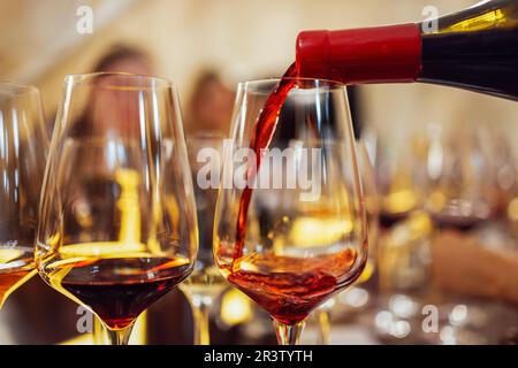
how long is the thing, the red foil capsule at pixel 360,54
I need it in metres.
Somewhere around 0.068 m.
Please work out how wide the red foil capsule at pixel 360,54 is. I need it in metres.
0.029 m
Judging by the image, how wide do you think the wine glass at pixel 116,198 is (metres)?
I'd put it at 0.077 m.
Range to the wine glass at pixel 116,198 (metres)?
It's 0.479 m away.
